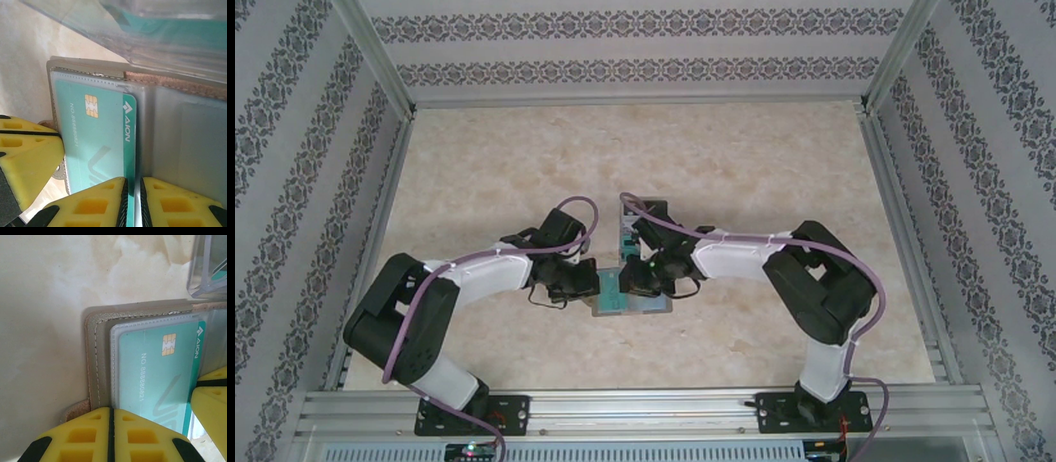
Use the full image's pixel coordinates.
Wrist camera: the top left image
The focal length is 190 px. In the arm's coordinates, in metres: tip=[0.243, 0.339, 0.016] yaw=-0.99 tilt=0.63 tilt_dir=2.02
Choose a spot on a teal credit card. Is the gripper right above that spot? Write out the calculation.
Teal credit card: pixel (100, 137)
Spot straight below the gripper: (134, 185)
Gap right in the image ≈ -0.022 m
Gap up in the image ≈ 0.021 m
Image right, in the arm's axes = (cos(yaw), sin(yaw)) = (cos(-0.99), sin(-0.99)) = (0.549, -0.836)
Image up, in the arm's axes = (-sin(yaw), cos(yaw)) = (0.836, 0.549)
Move = gap right × image right + gap up × image up = -0.022 × (0.549, -0.836) + 0.021 × (0.836, 0.549) = (0.005, 0.030) m
New position = tip + move = (0.243, 0.339) + (0.005, 0.030) = (0.248, 0.369) m
Distance to move = √(0.005² + 0.030²) = 0.030 m
Lined up (within 0.02 m)? 0.030 ≥ 0.02, so no
